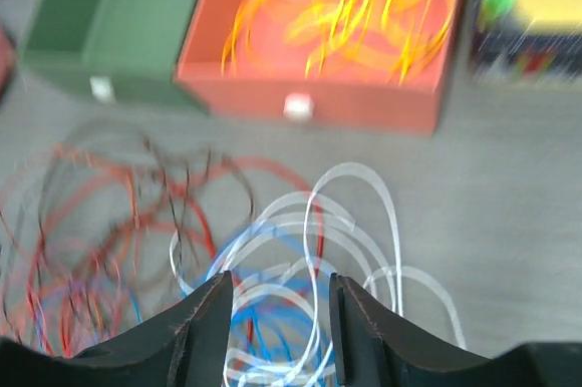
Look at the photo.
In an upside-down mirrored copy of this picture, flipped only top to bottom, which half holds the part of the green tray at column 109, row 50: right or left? left
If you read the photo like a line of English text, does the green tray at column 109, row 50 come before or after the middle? before
